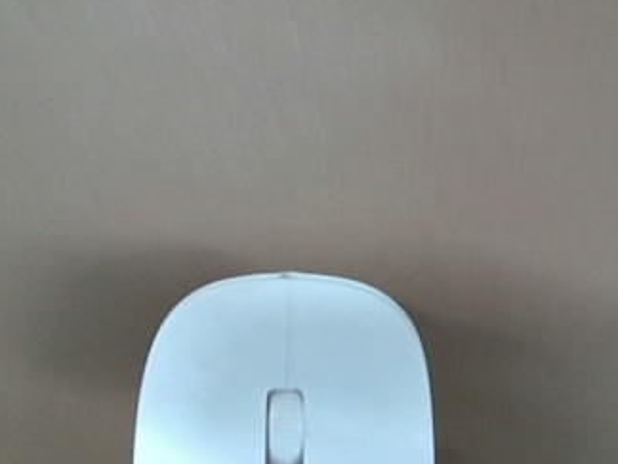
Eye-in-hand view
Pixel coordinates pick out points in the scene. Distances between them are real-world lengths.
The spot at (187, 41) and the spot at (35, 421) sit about 9.7 cm from each other.
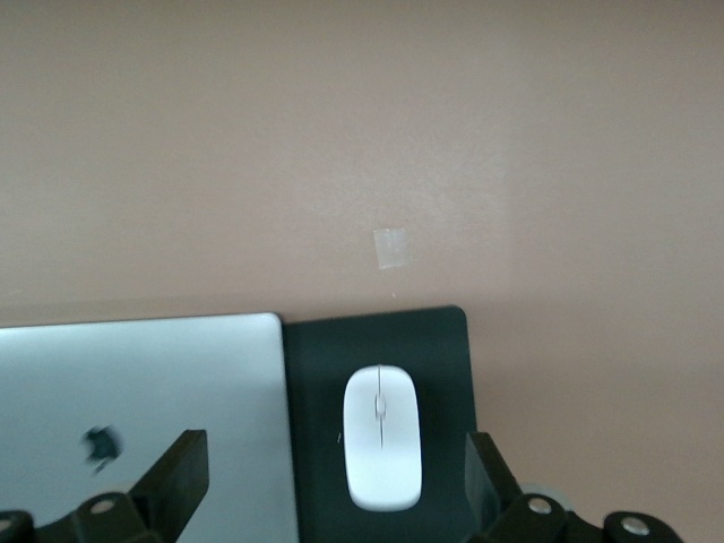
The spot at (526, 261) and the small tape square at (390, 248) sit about 10.6 cm from each other.
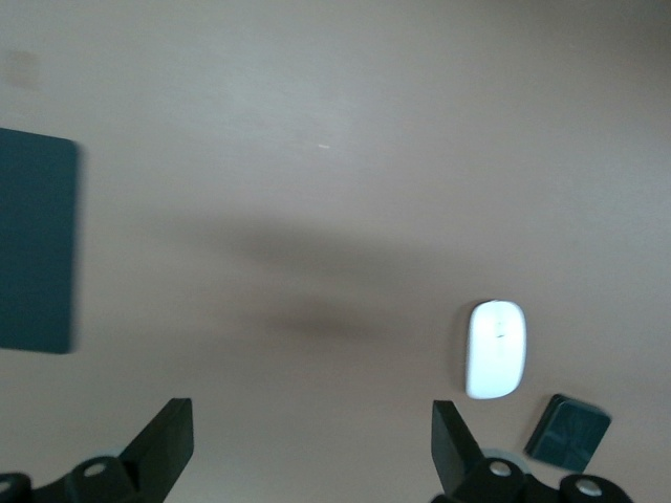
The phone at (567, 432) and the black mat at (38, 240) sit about 59.8 cm from each other.
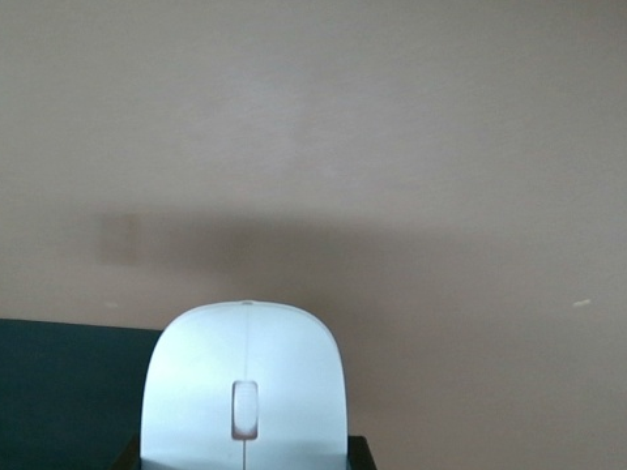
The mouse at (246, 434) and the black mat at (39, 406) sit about 21.4 cm from each other.
